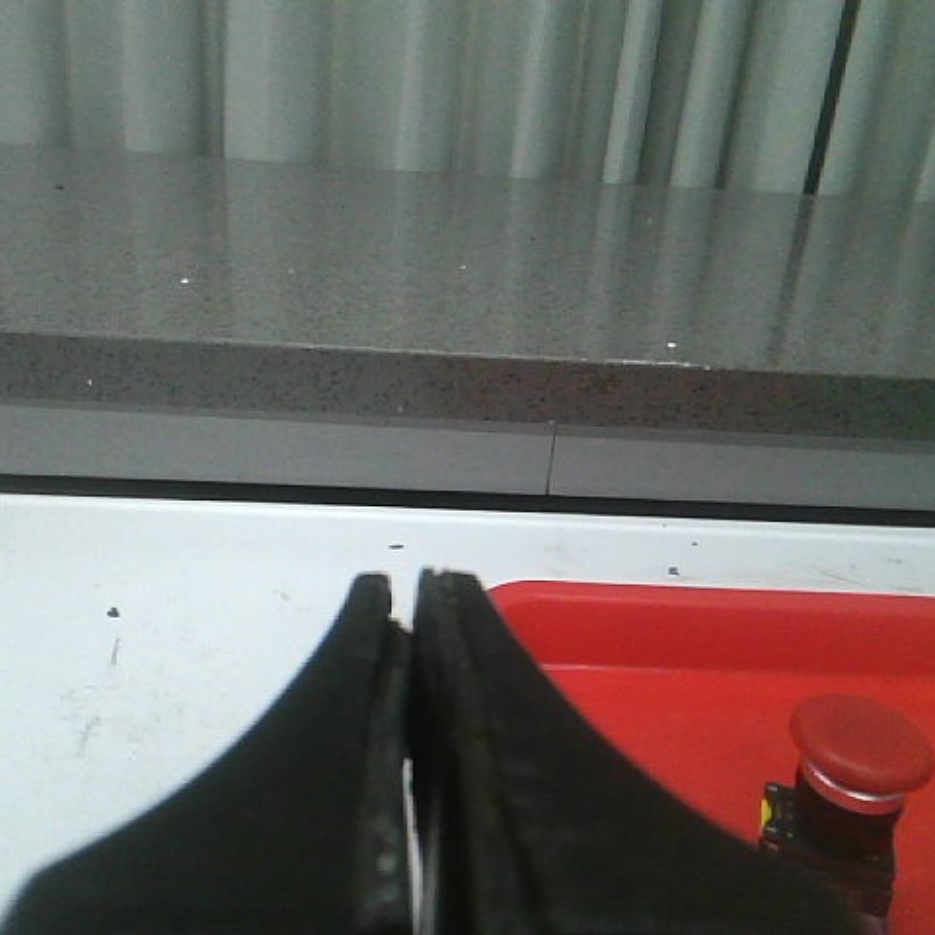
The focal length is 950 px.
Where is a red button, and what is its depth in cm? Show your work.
Location: (861, 745)
Opposite edges: (797, 746), (928, 746)
Size in the image = 928 - 797 = 131 px
Physical size ≈ 3.6 cm
Distance from the camera = focal length * physical size / size in the image = 950 * 3.6 / 131 = 26.1 cm
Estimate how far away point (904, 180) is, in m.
1.100
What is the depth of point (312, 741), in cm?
8.0
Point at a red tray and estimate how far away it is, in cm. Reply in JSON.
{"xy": [694, 676], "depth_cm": 41.8}
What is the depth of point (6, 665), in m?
0.402
